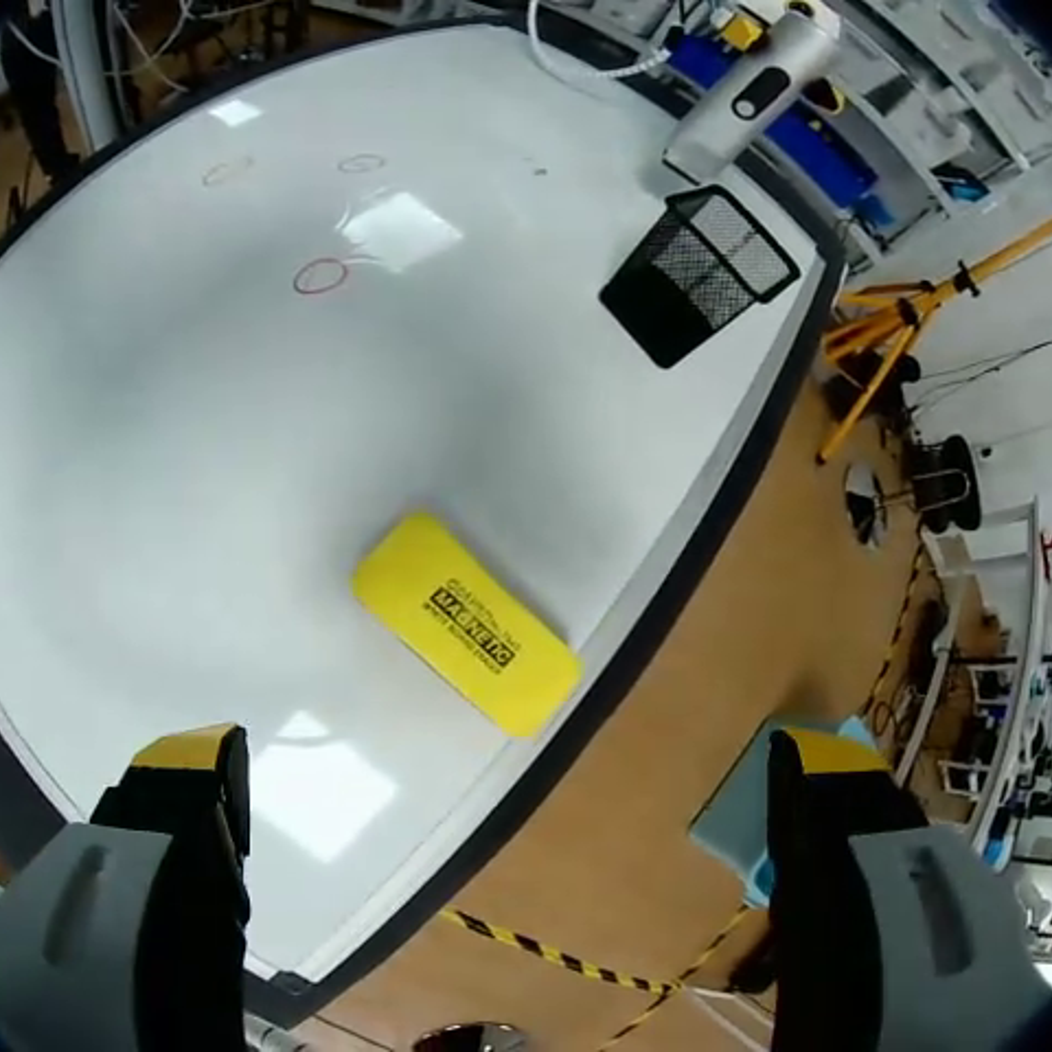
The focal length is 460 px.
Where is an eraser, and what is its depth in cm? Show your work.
Location: (465, 625)
Edges: (378, 541), (555, 711)
Size in pixels = √((555 − 378)² + (711 − 541)²) = 245 px
True size ≈ 11.0 cm
Distance from the camera = focal length × true size ÷ size in pixels = 460 × 11.0 ÷ 245 = 20.7 cm
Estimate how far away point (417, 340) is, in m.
0.240
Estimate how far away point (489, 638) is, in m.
0.199
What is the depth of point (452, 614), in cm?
19.6
